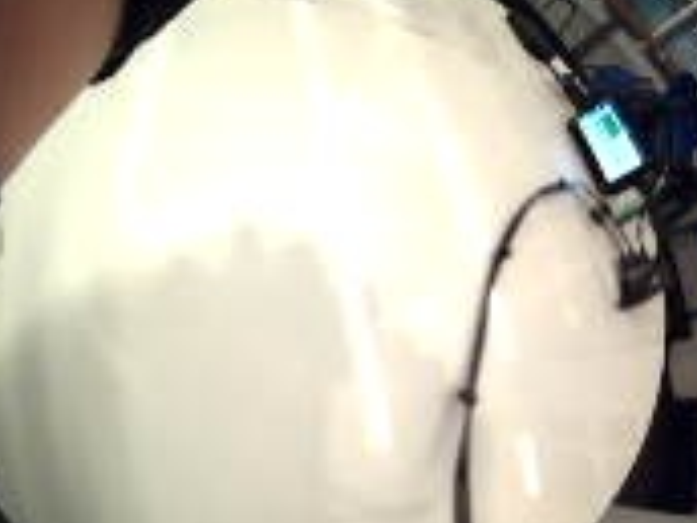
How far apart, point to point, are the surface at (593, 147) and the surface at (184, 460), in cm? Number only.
55.0
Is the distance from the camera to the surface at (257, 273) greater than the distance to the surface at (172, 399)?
Yes
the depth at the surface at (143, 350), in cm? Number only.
14.2
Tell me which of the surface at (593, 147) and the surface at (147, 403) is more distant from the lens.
surface at (593, 147)
